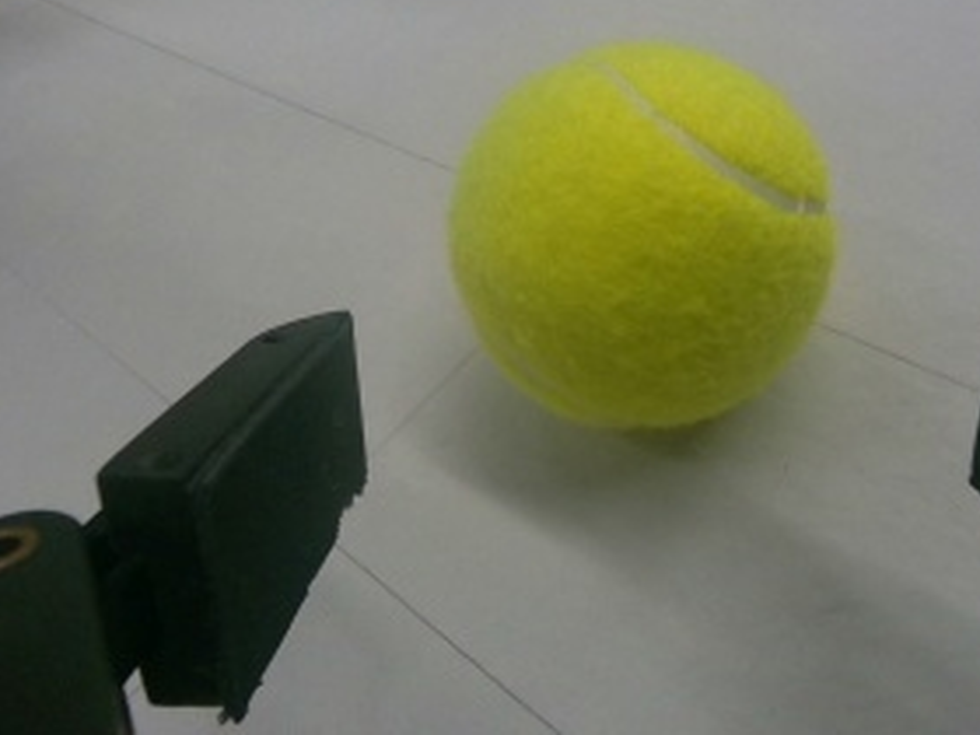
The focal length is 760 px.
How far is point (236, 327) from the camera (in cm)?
18.2
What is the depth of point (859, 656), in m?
0.117
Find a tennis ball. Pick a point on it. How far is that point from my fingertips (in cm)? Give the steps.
Where the fingertips would meet: at (657, 358), depth ≈ 11.2 cm
Tennis ball: at (642, 229), depth ≈ 10.6 cm
Forward = object depth - fingertip depth = 10.6 - 11.2 = -0.6 cm
Right of the fingertips ≈ -0.3 cm
Down from the fingertips ≈ -1.8 cm
Distance = √(forward² + right² + down²) = √((-0.6)² + (-0.3)² + (-1.8)²) = 1.9 cm
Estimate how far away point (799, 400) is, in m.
0.149
